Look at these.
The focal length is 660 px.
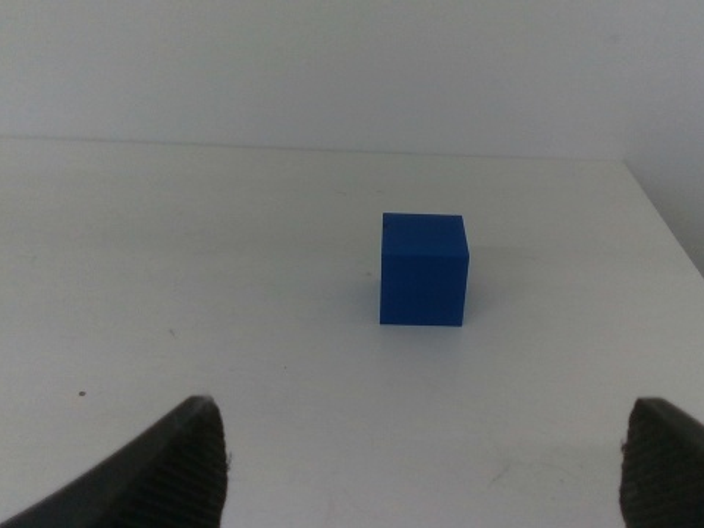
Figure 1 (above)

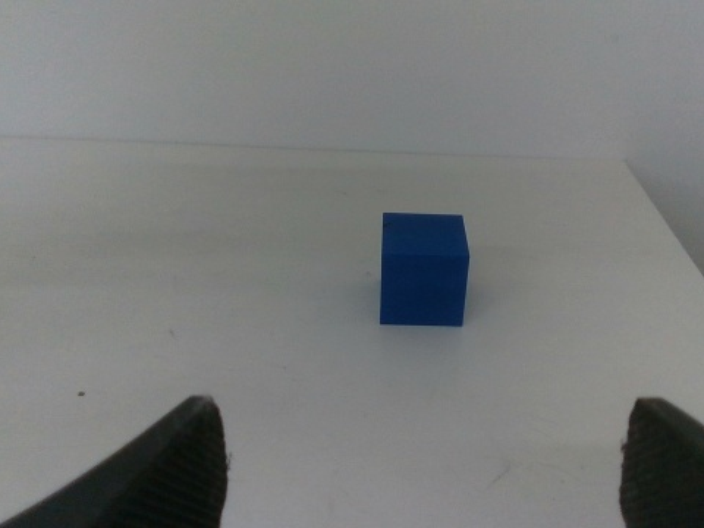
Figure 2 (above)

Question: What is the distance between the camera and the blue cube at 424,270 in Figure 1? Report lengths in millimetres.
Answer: 380 millimetres

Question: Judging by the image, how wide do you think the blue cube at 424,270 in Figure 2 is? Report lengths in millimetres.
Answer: 50 millimetres

